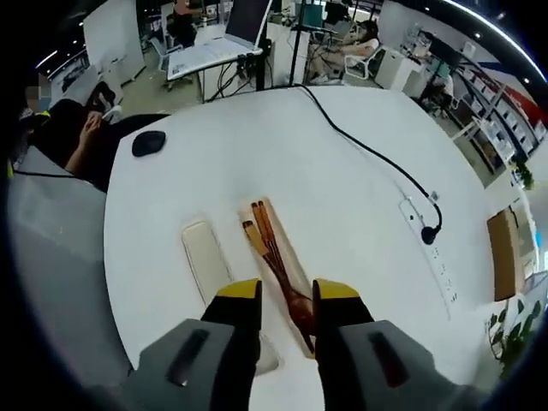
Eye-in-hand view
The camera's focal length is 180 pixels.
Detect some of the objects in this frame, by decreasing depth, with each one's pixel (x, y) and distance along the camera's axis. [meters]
- white office chair: [357, 67]; 1.683 m
- black computer mouse: [145, 143]; 0.308 m
- brown wooden chopstick: [271, 241]; 0.245 m

